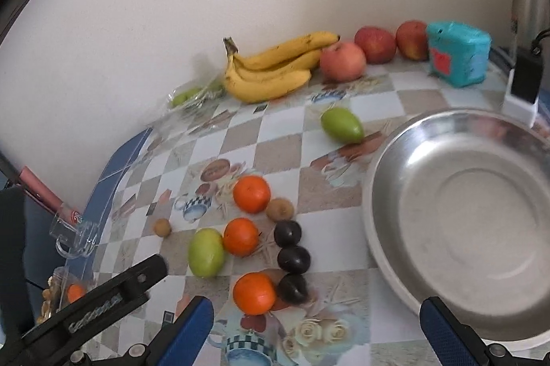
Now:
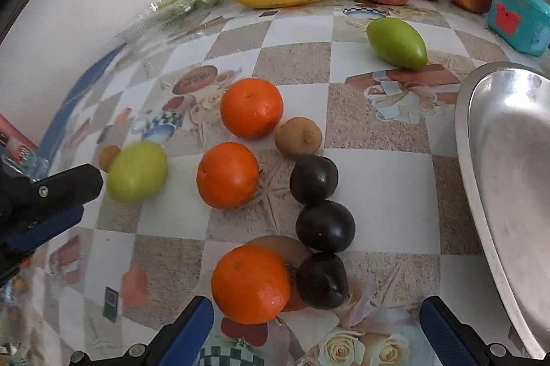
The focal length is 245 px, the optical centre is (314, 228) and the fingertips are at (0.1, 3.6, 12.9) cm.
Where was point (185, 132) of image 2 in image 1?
[213, 210]
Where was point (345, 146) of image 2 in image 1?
[308, 211]
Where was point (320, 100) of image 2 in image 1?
[294, 182]
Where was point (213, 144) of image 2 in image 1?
[231, 218]
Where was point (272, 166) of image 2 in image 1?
[267, 229]
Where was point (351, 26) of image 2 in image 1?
[316, 114]
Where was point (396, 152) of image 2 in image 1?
[339, 209]
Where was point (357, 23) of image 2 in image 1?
[320, 110]
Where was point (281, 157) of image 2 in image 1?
[271, 223]
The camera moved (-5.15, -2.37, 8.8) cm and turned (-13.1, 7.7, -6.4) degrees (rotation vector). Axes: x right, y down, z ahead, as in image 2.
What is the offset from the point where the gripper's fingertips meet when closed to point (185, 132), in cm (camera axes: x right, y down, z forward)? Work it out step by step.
Match in image 1: (213, 210)
Lens distortion: too large to triangulate
Depth by eye ≈ 16.6 cm
Right of the camera ≈ -10.4 cm
Down from the camera ≈ -7.7 cm
Offset = (right, down, depth) - fingertips = (-10.4, -7.7, 16.6) - (0.1, 3.6, 12.9) = (-10.5, -11.3, 3.7) cm
Between the fingers? no
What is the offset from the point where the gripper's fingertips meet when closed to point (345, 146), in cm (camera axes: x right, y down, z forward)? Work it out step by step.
Match in image 1: (308, 211)
Lens distortion: small
With the camera's turn undone = (308, 211) rotated by (13.1, -7.7, 6.4) degrees = (279, 150)
Disparity in x = 279 - 345 = -66 px
Pixels from centre = 279 - 314 = -35 px
Depth = (focal length * move right - pixels from centre * move ahead) / disparity = (245 * (-5.15) - (-35) * 8.8) / (-66) = (-1261.75 - (-308)) / (-66) = -953.75 / (-66) = 14.5 cm
Right of the camera ≈ 1.9 cm
Down from the camera ≈ -5.1 cm
Offset = (right, down, depth) - fingertips = (1.9, -5.1, 14.5) - (0.1, 3.6, 12.9) = (1.8, -8.7, 1.6) cm
Between the fingers? no
